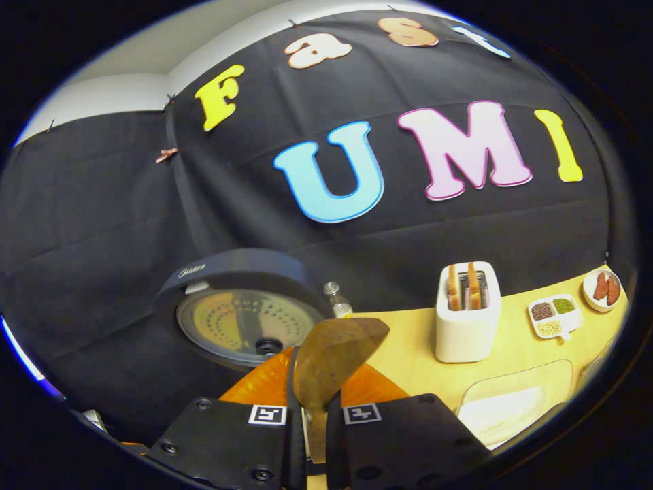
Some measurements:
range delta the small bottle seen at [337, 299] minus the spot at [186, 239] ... -17.4 inches
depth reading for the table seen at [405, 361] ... 16.2 inches
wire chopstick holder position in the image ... Not visible
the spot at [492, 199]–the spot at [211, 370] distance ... 57.3 inches
